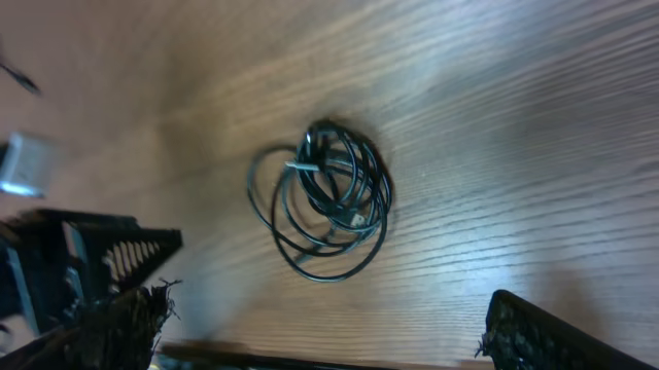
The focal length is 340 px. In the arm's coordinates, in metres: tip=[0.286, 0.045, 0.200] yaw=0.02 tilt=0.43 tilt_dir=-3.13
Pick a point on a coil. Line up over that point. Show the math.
Coil: at (324, 200)
Where the gripper would land: (435, 131)
Offset right in the picture ≈ -0.084 m
Offset up in the picture ≈ -0.068 m
Picture right, in the arm's axes = (cos(yaw), sin(yaw)) = (cos(0.02), sin(0.02)) = (1.000, 0.020)
Picture up, in the arm's axes = (-sin(yaw), cos(yaw)) = (-0.020, 1.000)
Move = offset right · picture right + offset up · picture up = -0.084 · (1.000, 0.020) + (-0.068) · (-0.020, 1.000) = (-0.083, -0.070) m
Goal = tip + move = (0.286, 0.045) + (-0.083, -0.070) = (0.203, -0.025) m
Distance to move = √((-0.083)² + (-0.070)²) = 0.109 m
Lined up before the move (within 0.02 m)? 0.109 ≥ 0.02, so no
